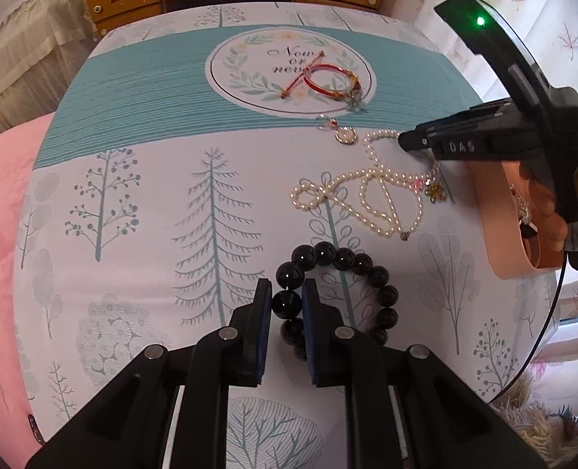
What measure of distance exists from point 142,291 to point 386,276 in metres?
0.172

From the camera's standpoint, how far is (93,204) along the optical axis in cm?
16.3

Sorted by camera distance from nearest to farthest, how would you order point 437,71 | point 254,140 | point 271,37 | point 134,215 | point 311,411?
point 311,411 < point 134,215 < point 254,140 < point 271,37 < point 437,71

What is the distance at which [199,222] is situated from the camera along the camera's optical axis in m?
0.169

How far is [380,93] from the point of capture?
0.237 metres

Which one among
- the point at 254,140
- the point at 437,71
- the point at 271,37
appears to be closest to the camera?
the point at 254,140

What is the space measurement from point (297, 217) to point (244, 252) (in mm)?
46

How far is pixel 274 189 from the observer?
18.4 centimetres

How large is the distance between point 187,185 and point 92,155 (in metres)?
0.121

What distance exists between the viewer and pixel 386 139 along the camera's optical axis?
0.213 meters

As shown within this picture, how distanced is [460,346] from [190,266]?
0.228 meters

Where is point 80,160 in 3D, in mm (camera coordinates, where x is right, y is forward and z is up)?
(-211, 173, 70)

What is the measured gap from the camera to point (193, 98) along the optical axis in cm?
20.7

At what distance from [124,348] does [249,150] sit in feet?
0.607

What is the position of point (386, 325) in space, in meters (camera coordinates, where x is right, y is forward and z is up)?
(0.065, 0.149, -0.062)

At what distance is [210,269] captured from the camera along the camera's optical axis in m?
0.161

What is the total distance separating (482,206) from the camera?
0.198m

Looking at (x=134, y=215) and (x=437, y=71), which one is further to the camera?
(x=437, y=71)

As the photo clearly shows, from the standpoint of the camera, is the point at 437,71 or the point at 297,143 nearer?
the point at 297,143

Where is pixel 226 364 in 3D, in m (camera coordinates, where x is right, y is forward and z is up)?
(-0.020, 0.069, -0.042)

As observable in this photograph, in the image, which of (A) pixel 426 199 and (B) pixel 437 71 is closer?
(A) pixel 426 199

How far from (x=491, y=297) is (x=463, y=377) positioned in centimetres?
8.2

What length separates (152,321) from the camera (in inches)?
5.69
